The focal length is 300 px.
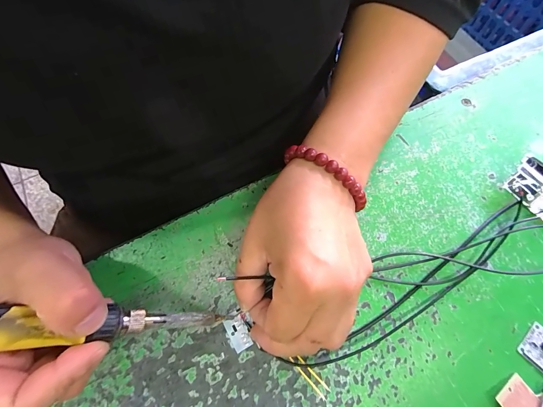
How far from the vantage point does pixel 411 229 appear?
8.93 inches

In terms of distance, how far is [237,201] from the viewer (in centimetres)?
24.2

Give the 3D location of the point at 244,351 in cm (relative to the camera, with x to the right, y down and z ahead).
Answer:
(-1.7, 9.8, 20.3)

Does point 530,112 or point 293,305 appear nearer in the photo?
point 293,305

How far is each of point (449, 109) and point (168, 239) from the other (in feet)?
0.898

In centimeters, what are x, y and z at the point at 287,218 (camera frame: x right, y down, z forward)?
(0.9, 0.8, 17.0)

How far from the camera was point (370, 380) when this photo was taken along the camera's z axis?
0.192 m

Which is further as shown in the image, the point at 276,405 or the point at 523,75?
the point at 523,75

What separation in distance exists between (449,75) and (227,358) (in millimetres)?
348

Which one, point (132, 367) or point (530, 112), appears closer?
point (132, 367)

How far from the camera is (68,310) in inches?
5.47

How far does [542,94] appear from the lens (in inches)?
10.72

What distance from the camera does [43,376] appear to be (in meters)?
0.141

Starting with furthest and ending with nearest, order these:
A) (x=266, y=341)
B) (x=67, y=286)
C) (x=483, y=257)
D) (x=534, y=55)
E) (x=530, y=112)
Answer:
(x=534, y=55) > (x=530, y=112) > (x=483, y=257) > (x=266, y=341) > (x=67, y=286)

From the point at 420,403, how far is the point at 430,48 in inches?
9.50

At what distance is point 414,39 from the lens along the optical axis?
0.203 meters

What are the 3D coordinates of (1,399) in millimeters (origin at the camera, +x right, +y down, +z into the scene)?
(-111, 81, 132)

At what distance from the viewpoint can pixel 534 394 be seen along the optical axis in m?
0.180

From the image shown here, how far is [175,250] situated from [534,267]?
267mm

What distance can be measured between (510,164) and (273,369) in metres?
0.250

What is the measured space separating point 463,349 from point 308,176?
0.155 metres

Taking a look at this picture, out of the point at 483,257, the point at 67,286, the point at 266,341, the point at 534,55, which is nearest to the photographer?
the point at 67,286

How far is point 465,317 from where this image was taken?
20.2 centimetres
